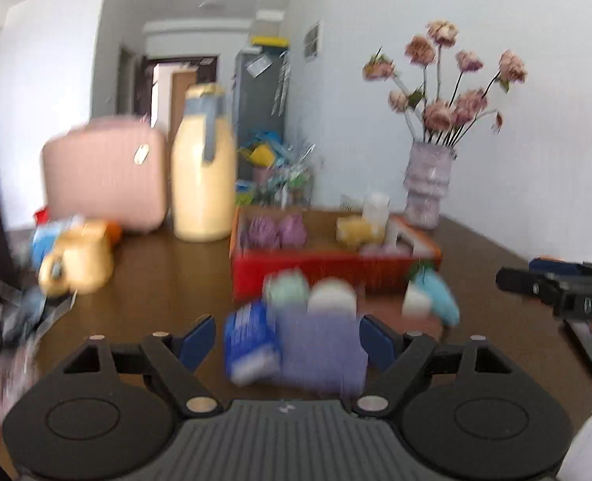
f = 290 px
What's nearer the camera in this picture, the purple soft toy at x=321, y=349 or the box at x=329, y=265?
purple soft toy
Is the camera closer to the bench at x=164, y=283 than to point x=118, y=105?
yes
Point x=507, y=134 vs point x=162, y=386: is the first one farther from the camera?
yes
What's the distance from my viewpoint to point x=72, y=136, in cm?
45.4
